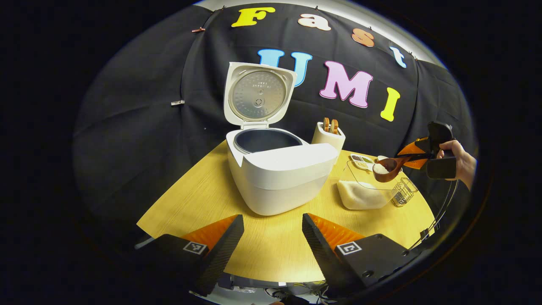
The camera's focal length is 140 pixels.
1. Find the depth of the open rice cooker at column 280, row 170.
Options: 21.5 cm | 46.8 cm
21.5 cm
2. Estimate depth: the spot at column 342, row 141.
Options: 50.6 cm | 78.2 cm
50.6 cm
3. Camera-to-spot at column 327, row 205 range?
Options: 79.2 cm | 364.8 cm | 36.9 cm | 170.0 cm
36.9 cm
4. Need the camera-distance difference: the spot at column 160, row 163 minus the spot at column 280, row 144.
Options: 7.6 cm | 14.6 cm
14.6 cm
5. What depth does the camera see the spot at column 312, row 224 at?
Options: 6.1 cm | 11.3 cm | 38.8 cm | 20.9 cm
11.3 cm
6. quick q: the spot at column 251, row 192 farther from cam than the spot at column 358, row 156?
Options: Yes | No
No
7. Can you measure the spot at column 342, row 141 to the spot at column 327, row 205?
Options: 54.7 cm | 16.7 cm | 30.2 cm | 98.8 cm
30.2 cm
